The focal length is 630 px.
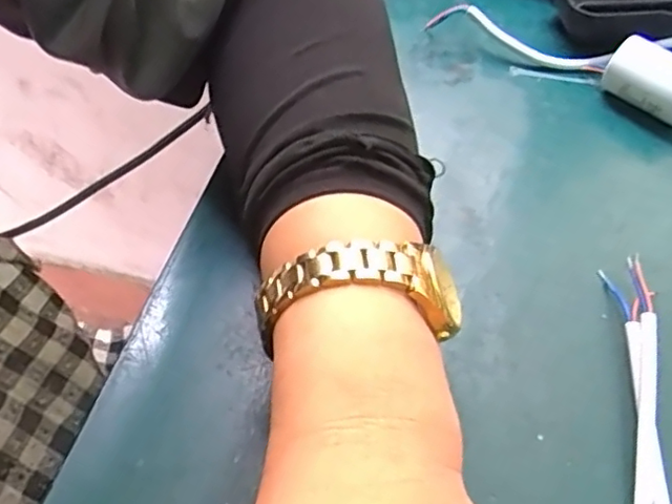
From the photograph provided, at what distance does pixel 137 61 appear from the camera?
9.89 inches

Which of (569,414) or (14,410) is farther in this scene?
(14,410)

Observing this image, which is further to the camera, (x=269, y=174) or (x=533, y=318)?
(x=533, y=318)

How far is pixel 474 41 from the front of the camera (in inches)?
13.12

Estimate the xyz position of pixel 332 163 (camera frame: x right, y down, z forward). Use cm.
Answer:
(-0.1, -2.7, 19.1)

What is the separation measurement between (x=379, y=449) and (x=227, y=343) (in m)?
0.10

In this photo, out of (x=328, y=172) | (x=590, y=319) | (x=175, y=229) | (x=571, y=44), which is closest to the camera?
(x=328, y=172)

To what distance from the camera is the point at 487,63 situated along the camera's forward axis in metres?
0.33

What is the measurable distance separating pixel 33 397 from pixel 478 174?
0.674 feet

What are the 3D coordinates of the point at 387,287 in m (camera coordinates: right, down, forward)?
(0.014, 0.009, 0.168)

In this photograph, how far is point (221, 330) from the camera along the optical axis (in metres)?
0.23

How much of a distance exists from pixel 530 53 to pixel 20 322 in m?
0.27

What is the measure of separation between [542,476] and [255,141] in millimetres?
145

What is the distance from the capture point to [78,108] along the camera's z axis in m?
0.80

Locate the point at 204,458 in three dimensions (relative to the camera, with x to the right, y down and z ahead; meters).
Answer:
(-0.042, 0.065, 0.202)

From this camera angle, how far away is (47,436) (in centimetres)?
25.9

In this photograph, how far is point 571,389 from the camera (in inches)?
8.38

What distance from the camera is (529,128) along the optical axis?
29.7cm

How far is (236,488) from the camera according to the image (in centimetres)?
19.5

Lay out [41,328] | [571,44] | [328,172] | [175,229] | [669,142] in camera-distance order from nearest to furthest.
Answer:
1. [328,172]
2. [41,328]
3. [669,142]
4. [571,44]
5. [175,229]

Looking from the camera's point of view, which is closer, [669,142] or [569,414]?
[569,414]

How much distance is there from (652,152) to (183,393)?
23.2 cm

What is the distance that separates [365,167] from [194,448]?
0.10m
